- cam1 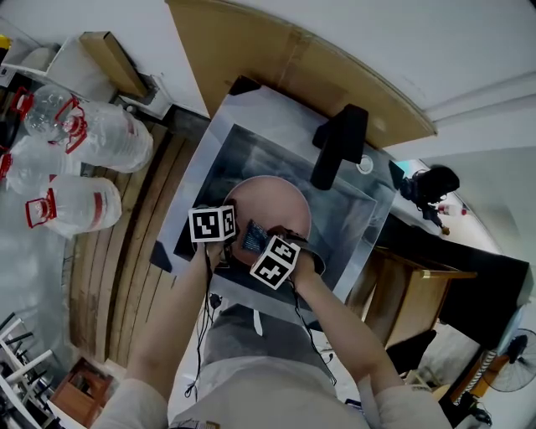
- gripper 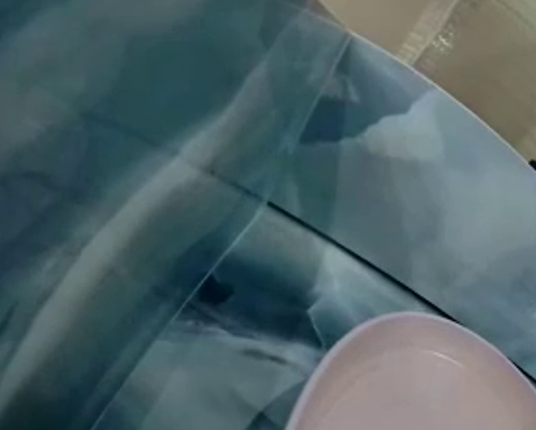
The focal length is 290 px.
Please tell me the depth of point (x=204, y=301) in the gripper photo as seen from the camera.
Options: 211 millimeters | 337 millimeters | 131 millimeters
131 millimeters
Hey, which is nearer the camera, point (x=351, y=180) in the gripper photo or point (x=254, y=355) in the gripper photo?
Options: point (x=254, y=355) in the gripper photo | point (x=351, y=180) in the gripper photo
point (x=254, y=355) in the gripper photo
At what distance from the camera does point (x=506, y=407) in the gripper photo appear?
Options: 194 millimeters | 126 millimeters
126 millimeters
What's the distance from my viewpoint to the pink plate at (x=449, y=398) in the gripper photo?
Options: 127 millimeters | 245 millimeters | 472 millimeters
127 millimeters
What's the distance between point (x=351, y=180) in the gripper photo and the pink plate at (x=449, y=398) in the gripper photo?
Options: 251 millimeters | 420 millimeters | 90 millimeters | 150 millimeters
150 millimeters
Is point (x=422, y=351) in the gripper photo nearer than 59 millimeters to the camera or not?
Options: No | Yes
No
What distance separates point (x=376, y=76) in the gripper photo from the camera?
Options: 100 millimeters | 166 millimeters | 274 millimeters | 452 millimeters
166 millimeters
